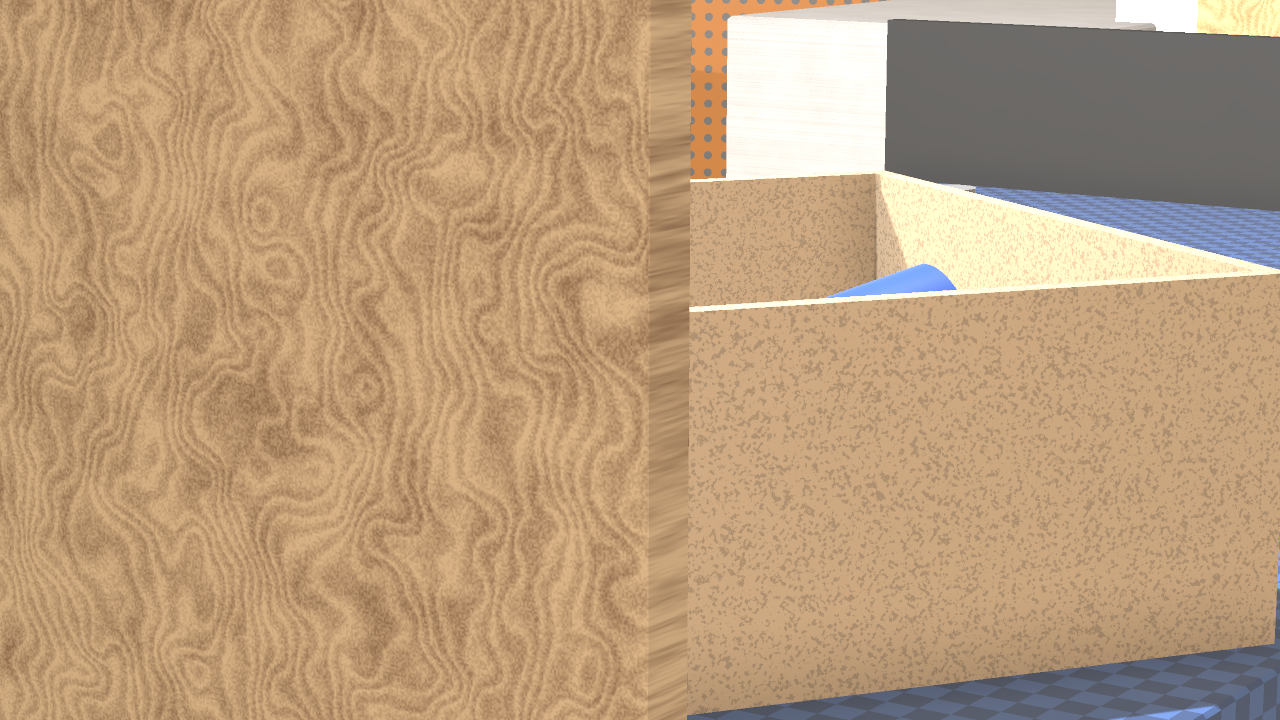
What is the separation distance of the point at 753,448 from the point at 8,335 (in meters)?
0.347

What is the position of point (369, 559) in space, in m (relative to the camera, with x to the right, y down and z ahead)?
(-0.082, 0.060, 0.850)

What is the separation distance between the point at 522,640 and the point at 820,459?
14.49 inches

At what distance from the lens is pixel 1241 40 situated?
8.866 feet

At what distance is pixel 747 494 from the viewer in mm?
1160

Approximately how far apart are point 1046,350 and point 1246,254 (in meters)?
1.284

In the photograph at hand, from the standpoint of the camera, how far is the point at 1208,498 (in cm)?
124.5

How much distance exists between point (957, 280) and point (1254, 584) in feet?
0.996

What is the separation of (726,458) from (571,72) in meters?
0.397

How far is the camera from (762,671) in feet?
3.862

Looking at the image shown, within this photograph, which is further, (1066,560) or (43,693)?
(1066,560)

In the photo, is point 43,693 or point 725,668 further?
point 725,668

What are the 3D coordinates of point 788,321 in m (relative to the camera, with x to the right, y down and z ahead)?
(0.061, -0.016, 1.153)

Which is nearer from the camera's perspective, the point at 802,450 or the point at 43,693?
the point at 43,693

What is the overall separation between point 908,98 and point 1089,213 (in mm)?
306

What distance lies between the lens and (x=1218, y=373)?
1236 millimetres

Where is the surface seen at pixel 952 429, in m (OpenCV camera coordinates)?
(0.132, 0.029, 1.191)

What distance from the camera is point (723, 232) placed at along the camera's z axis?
1.563 m

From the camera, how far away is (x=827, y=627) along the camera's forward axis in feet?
3.888

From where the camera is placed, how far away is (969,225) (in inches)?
58.74

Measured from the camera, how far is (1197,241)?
8.230 ft
